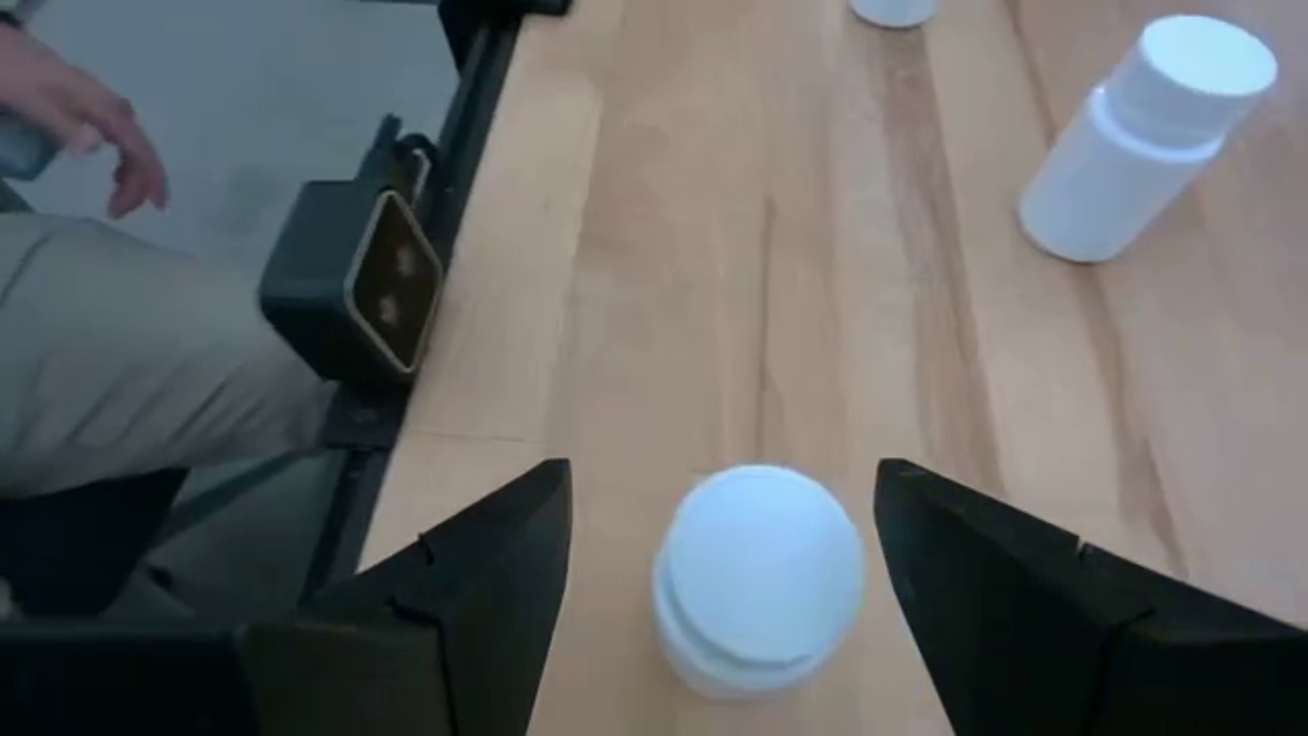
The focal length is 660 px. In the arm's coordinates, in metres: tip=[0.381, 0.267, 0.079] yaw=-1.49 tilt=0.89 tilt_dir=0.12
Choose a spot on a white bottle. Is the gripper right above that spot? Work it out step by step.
White bottle: at (761, 577)
Going straight down, the gripper lands at: (721, 515)
Gap right in the picture: about 0.007 m
Gap up in the picture: about -0.012 m
Picture right, in the arm's axes = (cos(yaw), sin(yaw)) = (cos(-1.49), sin(-1.49)) = (0.081, -0.997)
Picture up, in the arm's axes = (-sin(yaw), cos(yaw)) = (0.997, 0.081)
Move = gap right * picture right + gap up * picture up = 0.007 * (0.081, -0.997) + (-0.012) * (0.997, 0.081) = (-0.011, -0.008) m
New position = tip + move = (0.381, 0.267) + (-0.011, -0.008) = (0.370, 0.259) m
Length of the move = sqrt((-0.011)^2 + (-0.008)^2) = 0.014 m
Lined up (within 0.02 m)? 0.014 < 0.02, so yes
